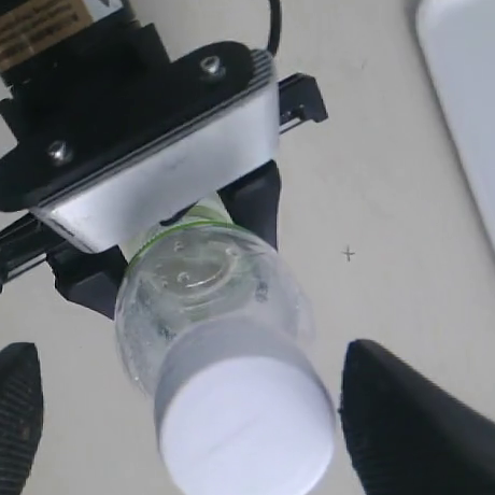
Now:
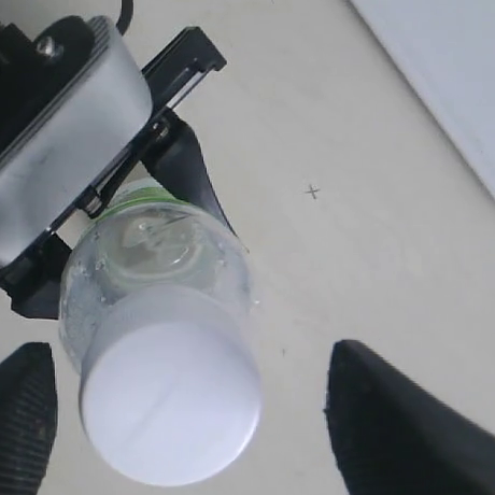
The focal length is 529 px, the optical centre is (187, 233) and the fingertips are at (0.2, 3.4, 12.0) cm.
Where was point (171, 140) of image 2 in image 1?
[259, 175]
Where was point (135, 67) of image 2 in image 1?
[279, 107]
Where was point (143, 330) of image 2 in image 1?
[230, 362]
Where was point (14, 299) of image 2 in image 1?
[59, 279]
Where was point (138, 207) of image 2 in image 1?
[217, 229]
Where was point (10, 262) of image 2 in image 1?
[102, 250]
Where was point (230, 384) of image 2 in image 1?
[308, 425]
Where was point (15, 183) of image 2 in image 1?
[139, 179]
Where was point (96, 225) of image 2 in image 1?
[170, 234]
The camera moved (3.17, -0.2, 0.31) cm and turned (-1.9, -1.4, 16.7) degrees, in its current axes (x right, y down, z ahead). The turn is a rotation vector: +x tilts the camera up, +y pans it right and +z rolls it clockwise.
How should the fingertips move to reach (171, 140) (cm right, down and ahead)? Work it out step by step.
Match in image 1: (259, 175)
Lens distortion: small
Without the rotation = (259, 175) rotated by (1.9, 1.4, -16.7) degrees = (250, 137)
Shift in x = 250 - 171 = 79 px
Pixels from centre = 250 - 187 = 63 px
Depth = (focal length × move right - pixels from centre × move ahead) / shift = (529 × 3.17 - 63 × 0.31) / 79 = (1676.93 - 19.53) / 79 = 1657.4 / 79 = 21.0 cm
Right of the camera = (x - centre x) × depth / focal length = (171 - 187) × 21.0 / 529 = -0.6 cm
Down from the camera = (y - centre y) × depth / focal length = (140 - 233) × 21.0 / 529 = -3.7 cm
From the fingertips = (right, down, depth) - fingertips = (-0.6, -3.7, 21.0) - (0.2, 3.4, 12.0) = (-0.8, -7.1, 9.0) cm
Would the fingertips close on that exact spot? no
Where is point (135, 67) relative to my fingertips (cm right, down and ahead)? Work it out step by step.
Match in image 1: (279, 107)
Lens distortion: small
Without the rotation = (279, 107) rotated by (1.9, 1.4, -16.7) degrees = (250, 65)
Shift in x = 250 - 135 = 115 px
Pixels from centre = 250 - 187 = 63 px
Depth = (focal length × move right - pixels from centre × move ahead) / shift = (529 × 3.17 - 63 × 0.31) / 115 = (1676.93 - 19.53) / 115 = 1657.4 / 115 = 14.4 cm
Right of the camera = (x - centre x) × depth / focal length = (135 - 187) × 14.4 / 529 = -1.4 cm
Down from the camera = (y - centre y) × depth / focal length = (67 - 233) × 14.4 / 529 = -4.5 cm
From the fingertips = (right, down, depth) - fingertips = (-1.4, -4.5, 14.4) - (0.2, 3.4, 12.0) = (-1.6, -7.9, 2.4) cm
Would the fingertips close on that exact spot? no
